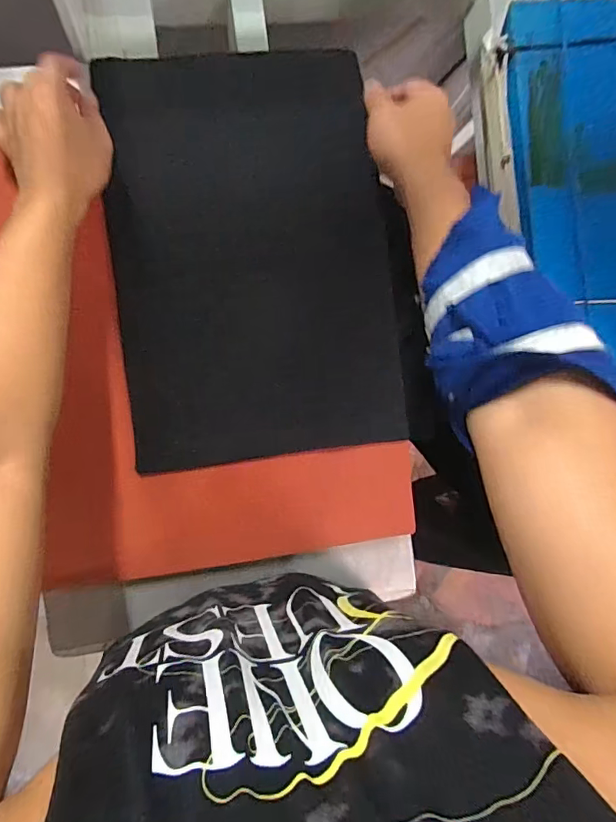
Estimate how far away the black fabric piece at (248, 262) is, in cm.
48.0
